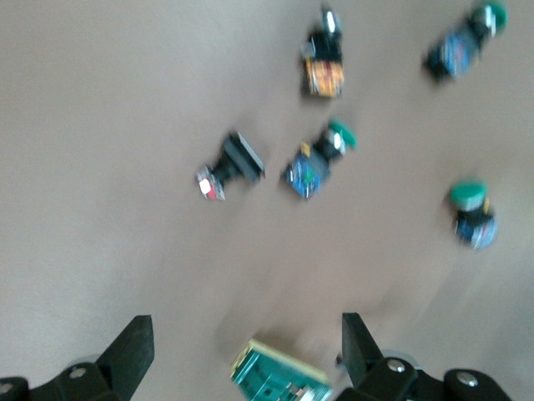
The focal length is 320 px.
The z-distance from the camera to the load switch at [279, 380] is 35 cm.
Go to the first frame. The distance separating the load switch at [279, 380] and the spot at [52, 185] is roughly 30 cm.
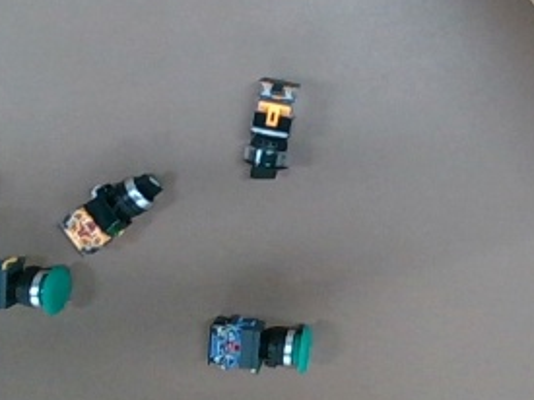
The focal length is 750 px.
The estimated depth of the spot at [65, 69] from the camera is 61 cm.
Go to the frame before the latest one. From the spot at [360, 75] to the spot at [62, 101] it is 29 cm.
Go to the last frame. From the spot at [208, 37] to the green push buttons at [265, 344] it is 24 cm.
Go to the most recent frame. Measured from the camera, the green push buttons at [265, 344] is 61 cm away.
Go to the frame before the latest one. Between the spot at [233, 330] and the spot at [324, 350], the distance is 12 cm.
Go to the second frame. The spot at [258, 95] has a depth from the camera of 60 cm.
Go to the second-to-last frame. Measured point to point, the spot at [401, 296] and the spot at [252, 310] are 20 cm apart.
